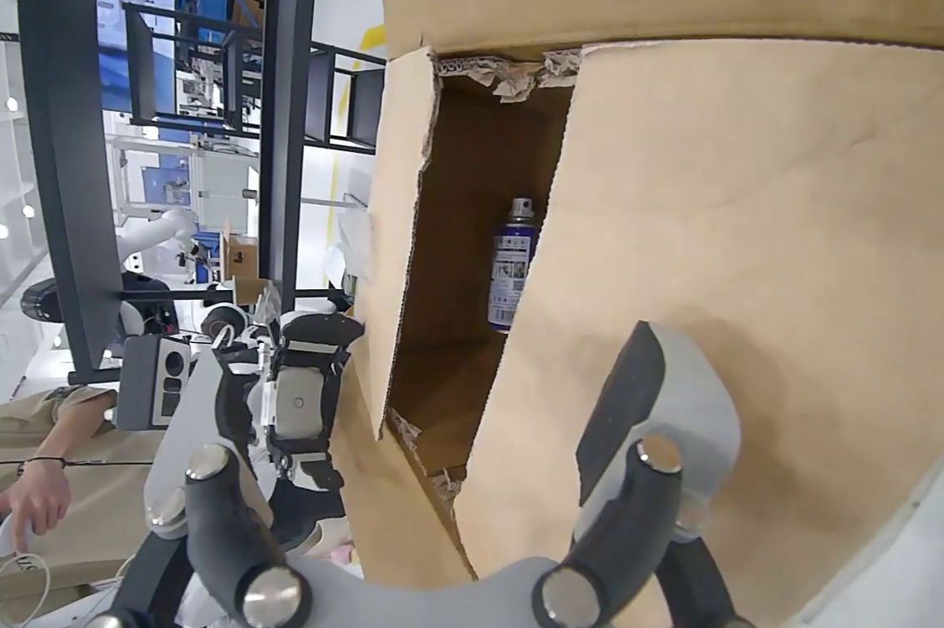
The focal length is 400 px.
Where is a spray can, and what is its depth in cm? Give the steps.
Position in the image: (514, 271)
Endpoints: (498, 330), (522, 198)
Span in the image = √((522 − 498)² + (330 − 198)²) = 134 px
Real span ≈ 11.7 cm
Distance from the camera = focal length × real span / span in the image = 400 × 11.7 / 134 = 34.9 cm
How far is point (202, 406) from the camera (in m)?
0.091
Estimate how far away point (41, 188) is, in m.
0.521
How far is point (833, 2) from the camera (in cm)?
7.3
